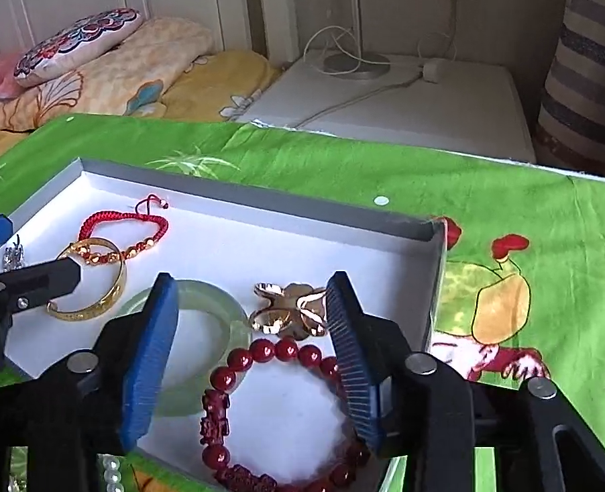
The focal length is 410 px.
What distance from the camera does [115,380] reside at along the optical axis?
0.08m

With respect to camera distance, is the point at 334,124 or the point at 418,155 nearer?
the point at 418,155

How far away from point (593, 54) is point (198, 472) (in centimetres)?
71.3

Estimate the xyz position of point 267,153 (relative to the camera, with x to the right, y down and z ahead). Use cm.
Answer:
(-2.9, -7.8, 34.2)

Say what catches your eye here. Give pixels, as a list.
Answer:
- dark red bead bracelet (284, 419)

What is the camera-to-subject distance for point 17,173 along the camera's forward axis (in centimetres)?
35.9

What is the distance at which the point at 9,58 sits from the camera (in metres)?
1.00

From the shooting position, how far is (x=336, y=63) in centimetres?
85.4

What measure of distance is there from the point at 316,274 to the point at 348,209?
0.140 ft

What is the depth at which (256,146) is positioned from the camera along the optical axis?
35.4cm

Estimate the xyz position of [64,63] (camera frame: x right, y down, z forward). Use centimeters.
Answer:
(-53.9, -40.5, 76.2)

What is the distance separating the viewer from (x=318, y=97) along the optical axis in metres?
0.75

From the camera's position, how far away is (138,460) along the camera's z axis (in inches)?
6.61

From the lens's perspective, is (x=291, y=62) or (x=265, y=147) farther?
(x=291, y=62)

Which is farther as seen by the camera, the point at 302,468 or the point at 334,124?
the point at 334,124

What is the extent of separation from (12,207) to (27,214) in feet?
0.24

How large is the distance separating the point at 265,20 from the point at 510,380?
96.3 cm

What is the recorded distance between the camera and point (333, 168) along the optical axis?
0.33 meters
